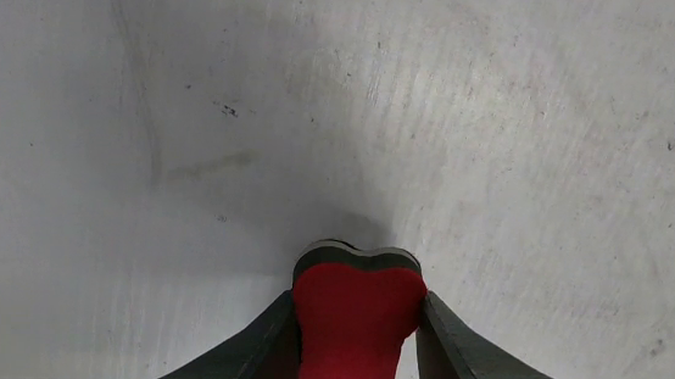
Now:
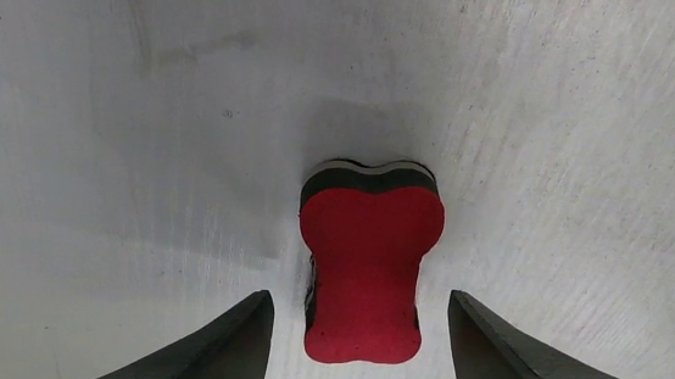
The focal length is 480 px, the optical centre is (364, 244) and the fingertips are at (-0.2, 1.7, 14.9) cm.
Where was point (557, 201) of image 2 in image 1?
[494, 280]
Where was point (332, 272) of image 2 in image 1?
[315, 348]
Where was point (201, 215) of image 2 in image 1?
[190, 308]
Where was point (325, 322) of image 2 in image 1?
out of view
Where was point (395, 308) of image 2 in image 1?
out of view
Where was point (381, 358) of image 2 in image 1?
out of view
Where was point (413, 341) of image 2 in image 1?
out of view
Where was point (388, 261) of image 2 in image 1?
[370, 341]
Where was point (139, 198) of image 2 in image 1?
[133, 294]
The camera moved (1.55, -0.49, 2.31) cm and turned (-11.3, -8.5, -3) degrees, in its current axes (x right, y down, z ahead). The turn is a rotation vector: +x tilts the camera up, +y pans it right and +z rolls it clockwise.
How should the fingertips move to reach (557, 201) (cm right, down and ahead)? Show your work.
In image 1: (494, 280)
Lens distortion: small
With the camera's turn undone = (494, 280) rotated by (11.3, 8.5, 3) degrees = (575, 193)
Parallax in x = 575 - 557 = 18 px
Pixels from centre = 575 - 364 = 211 px
Depth = (focal length × move right - pixels from centre × move ahead) / parallax = (480 × 1.55 - 211 × 2.31) / 18 = (744 - 487.41) / 18 = 256.59 / 18 = 14.3 cm
Right of the camera = (x - centre x) × depth / focal length = (557 - 364) × 14.3 / 480 = 5.7 cm
Down from the camera = (y - centre y) × depth / focal length = (201 - 244) × 14.3 / 480 = -1.3 cm
From the fingertips = (right, down, depth) - fingertips = (5.7, -1.3, 14.3) - (-0.2, 1.7, 14.9) = (5.9, -3.0, -0.6) cm
Would the fingertips close on that exact spot? no
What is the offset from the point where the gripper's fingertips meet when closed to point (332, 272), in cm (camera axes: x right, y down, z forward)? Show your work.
In image 1: (315, 348)
Lens distortion: small
With the camera's turn undone = (315, 348) rotated by (11.3, 8.5, 3) degrees = (384, 251)
Parallax in x = 384 - 332 = 52 px
Pixels from centre = 384 - 364 = 20 px
Depth = (focal length × move right - pixels from centre × move ahead) / parallax = (480 × 1.55 - 20 × 2.31) / 52 = (744 - 46.2) / 52 = 697.8 / 52 = 13.4 cm
Right of the camera = (x - centre x) × depth / focal length = (332 - 364) × 13.4 / 480 = -0.9 cm
Down from the camera = (y - centre y) × depth / focal length = (272 - 244) × 13.4 / 480 = 0.8 cm
From the fingertips = (right, down, depth) - fingertips = (-0.9, 0.8, 13.4) - (-0.2, 1.7, 14.9) = (-0.7, -0.9, -1.5) cm
Would the fingertips close on that exact spot? maybe
